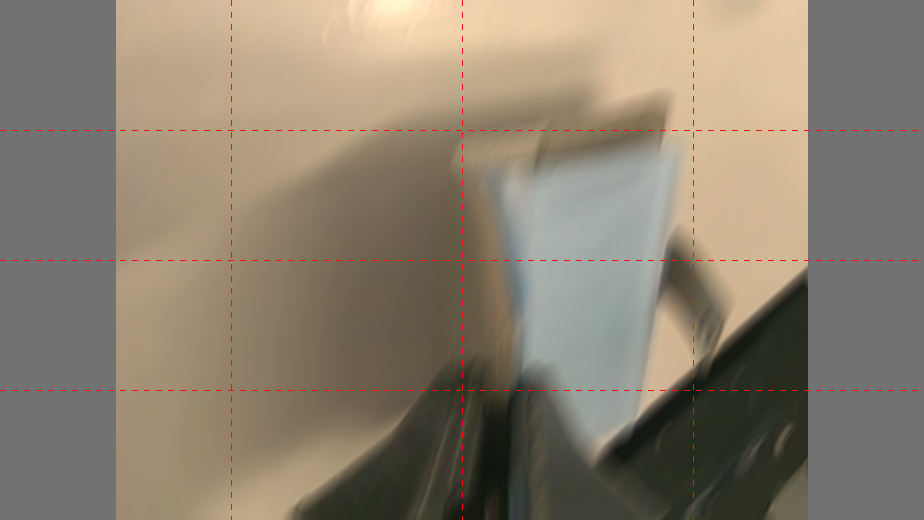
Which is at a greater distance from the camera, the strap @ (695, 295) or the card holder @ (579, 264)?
The strap
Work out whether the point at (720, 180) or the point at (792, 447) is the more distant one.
The point at (792, 447)
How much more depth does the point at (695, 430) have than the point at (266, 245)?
17.4 centimetres
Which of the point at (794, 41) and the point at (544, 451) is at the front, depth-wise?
The point at (544, 451)
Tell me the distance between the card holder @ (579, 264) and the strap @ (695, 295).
6.7 centimetres
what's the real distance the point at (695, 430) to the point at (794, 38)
18.0 centimetres
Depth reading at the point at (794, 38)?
32.9 centimetres
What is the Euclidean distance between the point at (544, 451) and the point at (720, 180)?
25.3 centimetres
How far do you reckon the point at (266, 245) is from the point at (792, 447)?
37.0 centimetres
